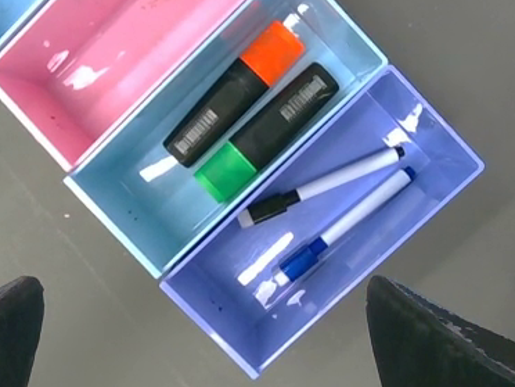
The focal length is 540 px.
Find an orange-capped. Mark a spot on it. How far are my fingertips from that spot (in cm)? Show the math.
Where the fingertips would meet: at (203, 288), depth ≈ 14.9 cm
Orange-capped: at (277, 49), depth ≈ 33.1 cm
Ahead = object depth − fingertip depth = 33.1 − 14.9 = 18.2 cm
Right of the fingertips ≈ 4.1 cm
Down from the fingertips ≈ -12.1 cm
Total distance = √(ahead² + right² + down²) = √(18.2² + 4.1² + (-12.1)²) = 22.2 cm
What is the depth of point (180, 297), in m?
0.29
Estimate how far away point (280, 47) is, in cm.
33.1
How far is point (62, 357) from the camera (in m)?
0.38
